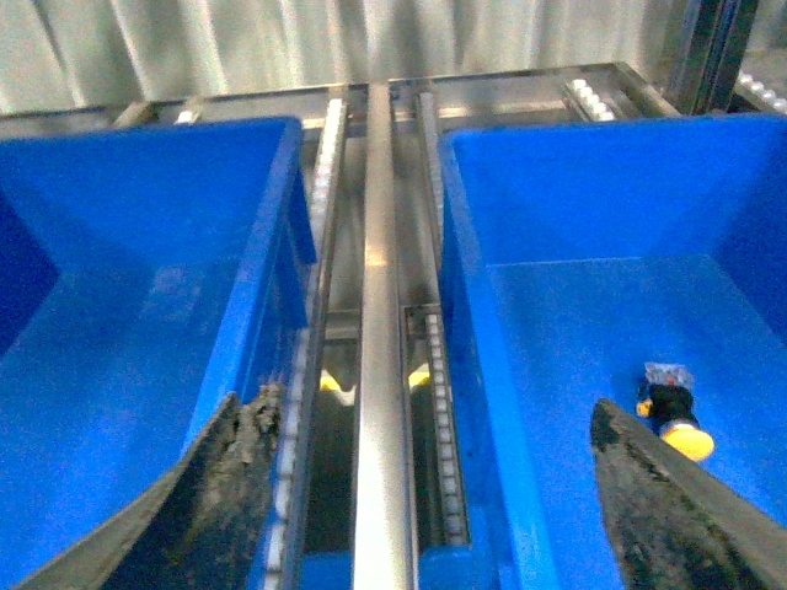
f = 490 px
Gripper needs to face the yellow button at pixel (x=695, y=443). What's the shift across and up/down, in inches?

right by 8.8, then down by 8.3

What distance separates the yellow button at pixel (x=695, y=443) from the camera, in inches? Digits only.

14.6

